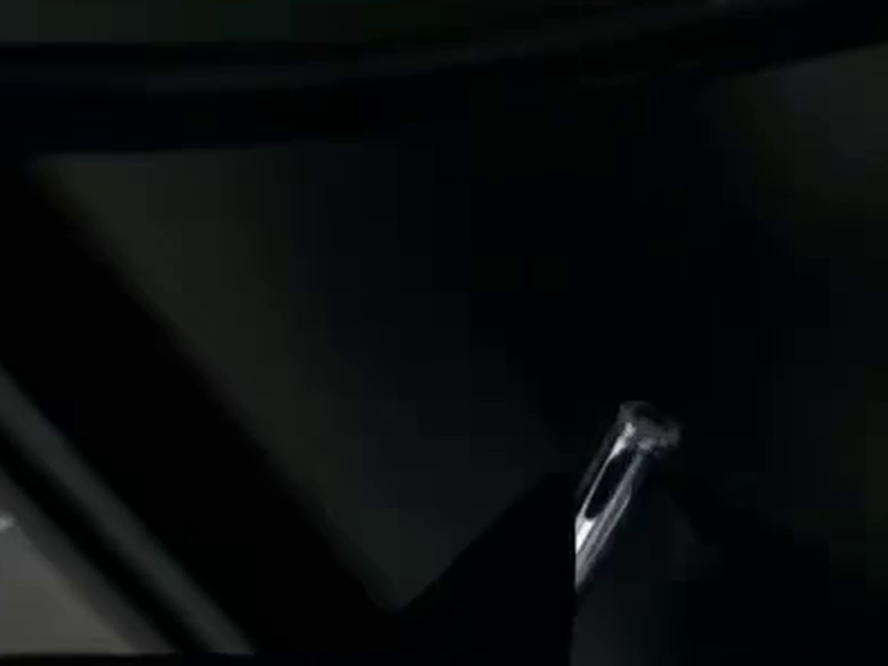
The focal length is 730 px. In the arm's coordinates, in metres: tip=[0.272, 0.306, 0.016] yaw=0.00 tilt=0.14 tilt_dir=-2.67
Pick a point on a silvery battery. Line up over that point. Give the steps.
Silvery battery: pixel (614, 484)
Where the gripper would land: (616, 484)
Offset right in the image ~ 0.000 m
Offset up in the image ~ 0.000 m
Image right, in the arm's axes = (cos(yaw), sin(yaw)) = (cos(0.00), sin(0.00)) = (1.000, 0.000)
Image up, in the arm's axes = (-sin(yaw), cos(yaw)) = (0.000, 1.000)
Move = offset right * image right + offset up * image up = 0.000 * (1.000, 0.000) + 0.000 * (0.000, 1.000) = (0.000, 0.000) m
Target = tip + move = (0.272, 0.306) + (0.000, 0.000) = (0.272, 0.306) m
Length of the move = sqrt(0.000**2 + 0.000**2) = 0.000 m
Already lined up (within 0.02 m)? 0.000 < 0.02, so yes
